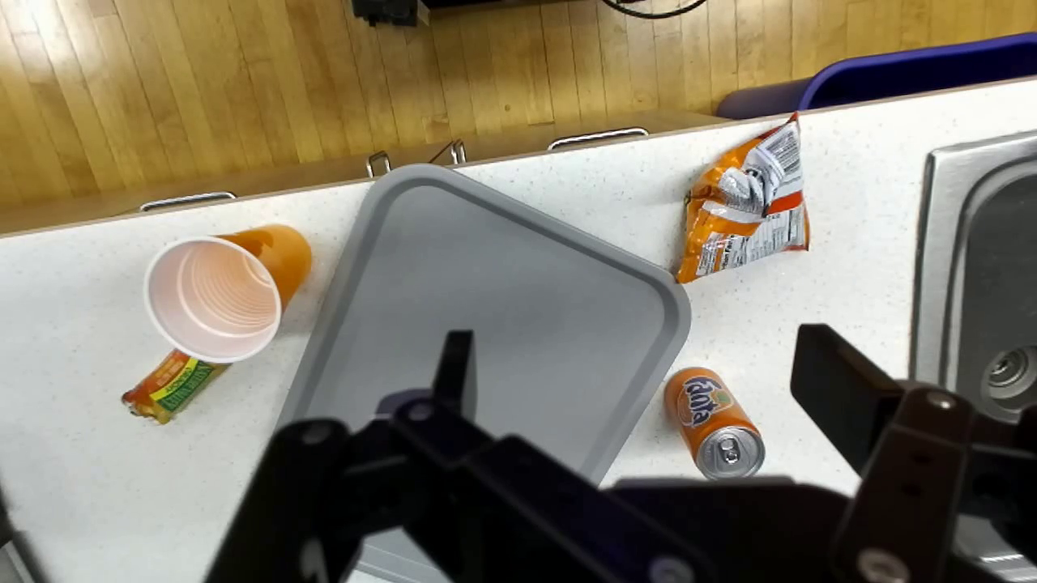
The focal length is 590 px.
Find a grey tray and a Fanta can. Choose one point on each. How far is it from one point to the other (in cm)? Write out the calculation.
Grey tray: pixel (527, 300), depth ≈ 53.1 cm
Fanta can: pixel (711, 420), depth ≈ 47.2 cm
Difference across the image ≈ 17.4 cm
Depth difference = 53.1 − 47.2 = 5.9 cm
Straight-line distance = √(difference across the image² + depth difference²) = √(17.4² + 5.9²) = 18.4 cm
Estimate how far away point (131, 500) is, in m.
0.596
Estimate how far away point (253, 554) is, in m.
0.078
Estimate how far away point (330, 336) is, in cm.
53.1
